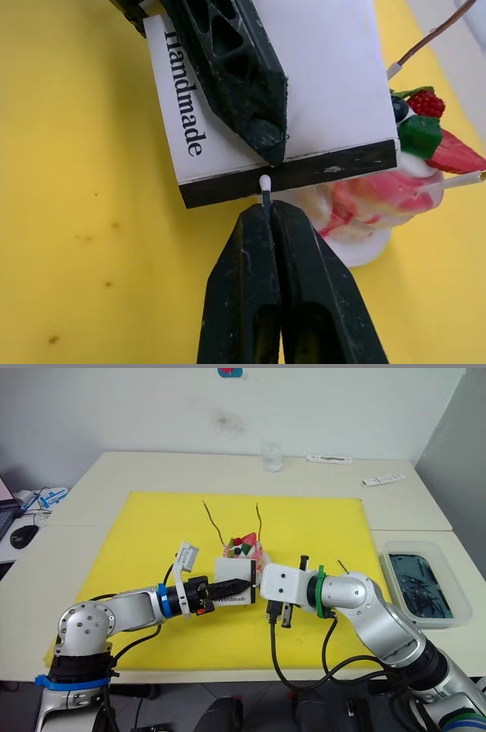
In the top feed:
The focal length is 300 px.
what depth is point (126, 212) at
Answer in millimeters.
About 153 mm.
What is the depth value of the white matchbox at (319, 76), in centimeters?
About 10.8 cm.
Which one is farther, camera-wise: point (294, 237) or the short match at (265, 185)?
The short match at (265, 185).
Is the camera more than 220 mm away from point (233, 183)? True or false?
False.
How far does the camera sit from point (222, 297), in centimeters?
About 6.2 cm.
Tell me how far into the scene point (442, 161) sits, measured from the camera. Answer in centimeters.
About 14.4 cm.
